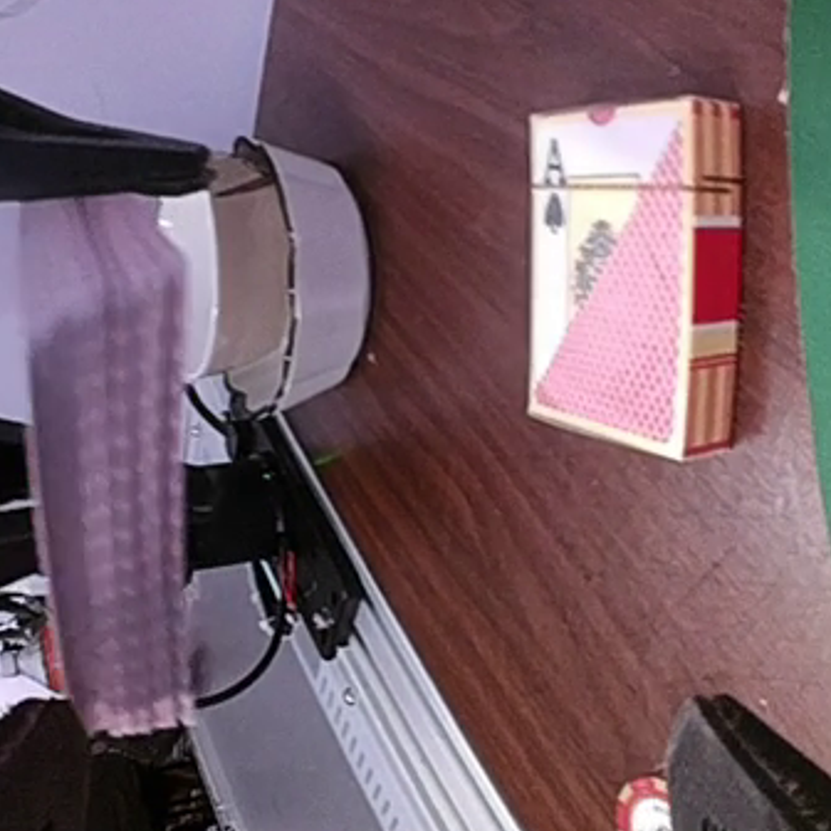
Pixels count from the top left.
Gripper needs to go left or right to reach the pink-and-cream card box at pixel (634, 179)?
My answer: right.
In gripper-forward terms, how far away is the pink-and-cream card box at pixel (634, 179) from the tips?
It's 141 millimeters.
